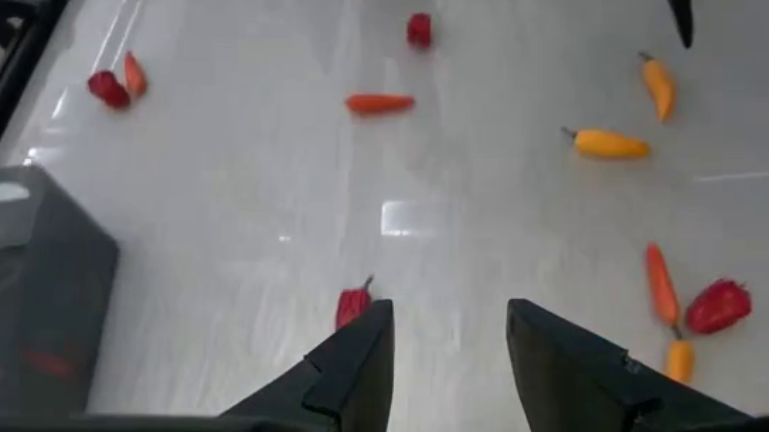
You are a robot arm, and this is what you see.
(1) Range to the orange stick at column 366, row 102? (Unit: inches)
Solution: 15
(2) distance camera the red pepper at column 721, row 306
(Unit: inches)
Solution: 11
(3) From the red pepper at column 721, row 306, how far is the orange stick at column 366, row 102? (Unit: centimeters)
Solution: 30
